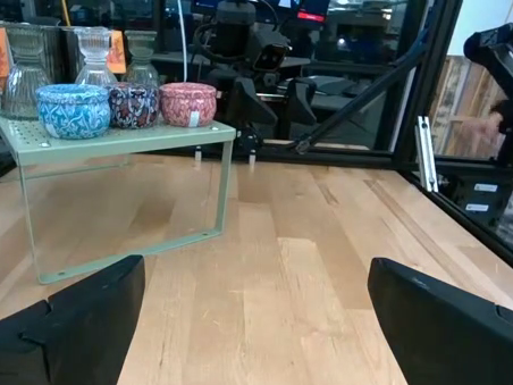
the pink patterned holder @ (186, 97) side relative to gripper (left/right):
left
Gripper-view vertical move to the pink patterned holder:
up
